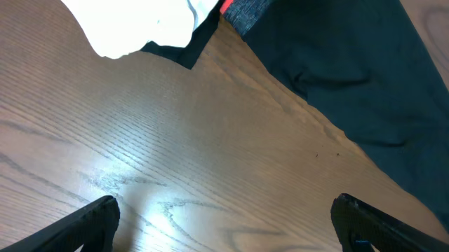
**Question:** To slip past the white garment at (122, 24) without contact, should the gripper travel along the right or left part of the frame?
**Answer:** right

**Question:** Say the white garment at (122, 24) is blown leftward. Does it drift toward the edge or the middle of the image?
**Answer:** the edge

